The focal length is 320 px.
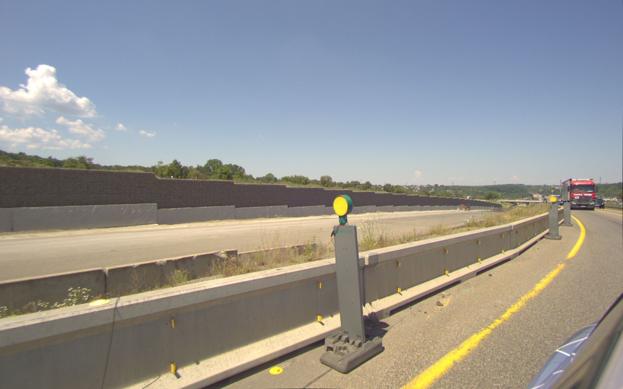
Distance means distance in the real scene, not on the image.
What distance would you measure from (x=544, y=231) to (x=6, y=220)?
33.1m

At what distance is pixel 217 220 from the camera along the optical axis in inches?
1371

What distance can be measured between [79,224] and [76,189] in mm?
2875

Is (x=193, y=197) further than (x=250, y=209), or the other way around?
(x=250, y=209)

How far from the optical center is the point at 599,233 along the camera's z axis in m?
12.8

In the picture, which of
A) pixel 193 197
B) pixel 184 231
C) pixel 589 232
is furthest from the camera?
pixel 193 197

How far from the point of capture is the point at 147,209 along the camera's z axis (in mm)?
31881

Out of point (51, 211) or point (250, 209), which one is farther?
point (250, 209)

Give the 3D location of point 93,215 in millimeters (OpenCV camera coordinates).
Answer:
(-18666, 2049, 28103)

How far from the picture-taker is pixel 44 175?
1011 inches

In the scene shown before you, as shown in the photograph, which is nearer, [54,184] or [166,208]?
[54,184]

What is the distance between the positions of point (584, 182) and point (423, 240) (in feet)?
144

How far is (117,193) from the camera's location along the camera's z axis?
1181 inches

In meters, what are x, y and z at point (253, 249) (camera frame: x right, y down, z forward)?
(-2.64, 2.81, 15.91)

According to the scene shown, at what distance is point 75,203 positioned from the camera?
89.8 ft

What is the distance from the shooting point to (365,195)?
68423mm

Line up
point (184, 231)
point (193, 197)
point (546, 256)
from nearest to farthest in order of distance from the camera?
point (546, 256) → point (184, 231) → point (193, 197)

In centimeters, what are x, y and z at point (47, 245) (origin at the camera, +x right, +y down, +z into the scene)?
(-1389, 280, 1721)

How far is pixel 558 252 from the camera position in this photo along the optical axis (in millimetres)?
8446

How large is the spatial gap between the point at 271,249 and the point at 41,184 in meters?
21.8

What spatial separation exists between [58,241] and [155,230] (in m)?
7.79

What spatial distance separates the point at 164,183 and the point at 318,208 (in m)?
27.1

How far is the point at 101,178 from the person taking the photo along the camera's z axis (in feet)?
94.9
